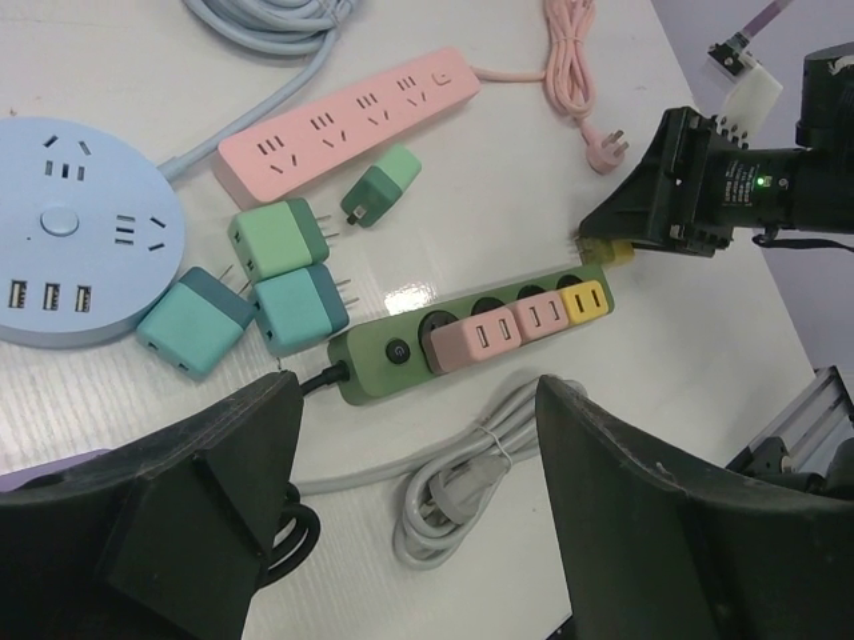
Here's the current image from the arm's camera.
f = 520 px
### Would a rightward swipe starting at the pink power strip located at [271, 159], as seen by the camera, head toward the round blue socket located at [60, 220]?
no

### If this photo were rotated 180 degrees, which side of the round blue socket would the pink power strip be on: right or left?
left

